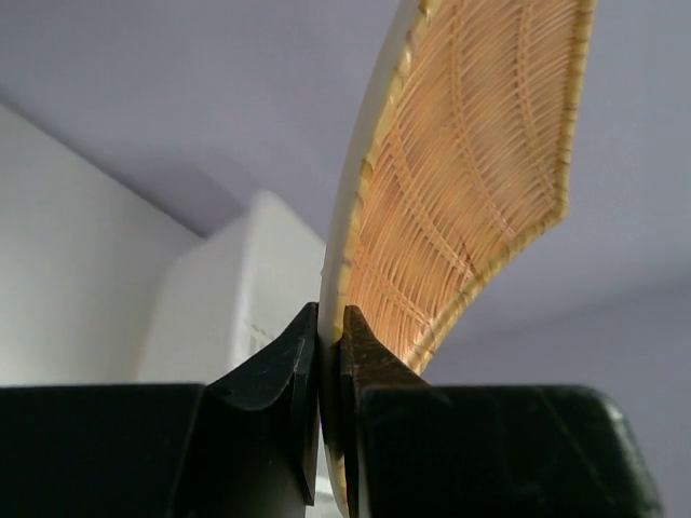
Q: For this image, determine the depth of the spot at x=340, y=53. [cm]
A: Approximately 39.1 cm.
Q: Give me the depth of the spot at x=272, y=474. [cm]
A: Approximately 6.1 cm.
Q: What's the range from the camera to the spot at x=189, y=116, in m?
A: Approximately 0.430 m.
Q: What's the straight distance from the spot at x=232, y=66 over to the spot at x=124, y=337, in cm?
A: Approximately 29.0 cm.
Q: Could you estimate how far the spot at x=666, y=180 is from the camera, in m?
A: Approximately 0.582 m.
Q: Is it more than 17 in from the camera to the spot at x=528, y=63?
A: No.
